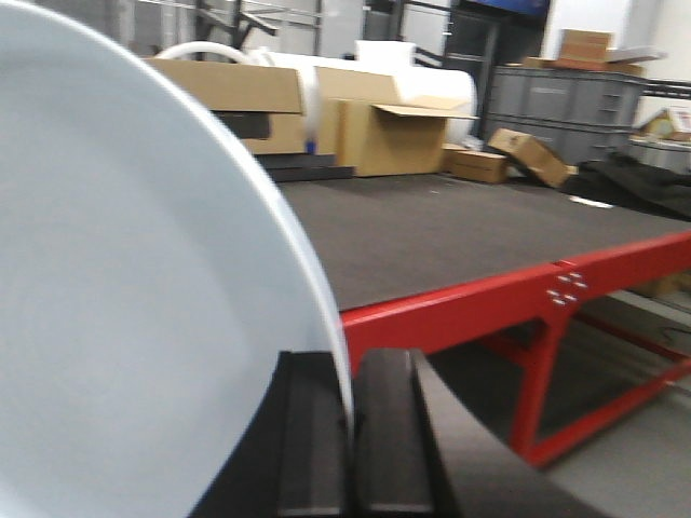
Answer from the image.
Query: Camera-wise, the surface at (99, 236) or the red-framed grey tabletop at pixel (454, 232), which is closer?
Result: surface at (99, 236)
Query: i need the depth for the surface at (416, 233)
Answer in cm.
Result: 105.2
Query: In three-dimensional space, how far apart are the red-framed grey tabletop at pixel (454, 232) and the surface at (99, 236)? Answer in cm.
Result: 98.0
